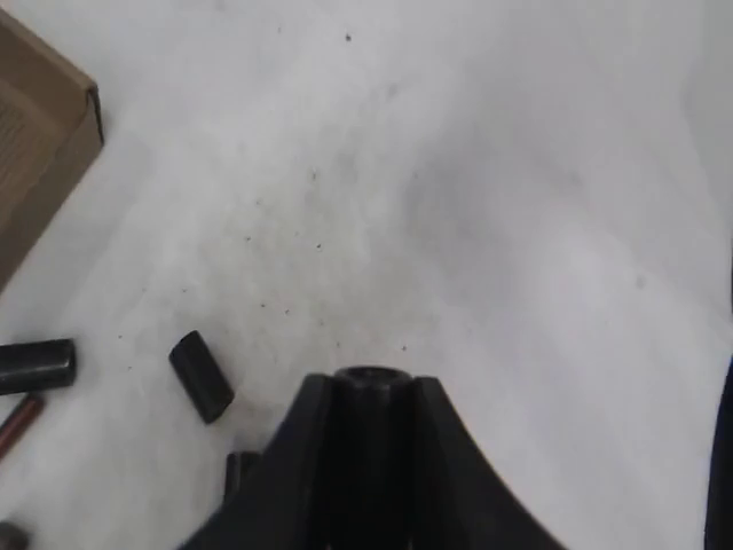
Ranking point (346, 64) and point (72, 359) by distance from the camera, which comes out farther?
Point (346, 64).
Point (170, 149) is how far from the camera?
297 millimetres.
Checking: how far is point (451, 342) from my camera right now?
309 millimetres.
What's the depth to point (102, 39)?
308 millimetres.
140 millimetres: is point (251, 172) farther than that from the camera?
Yes.
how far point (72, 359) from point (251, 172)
125 millimetres.
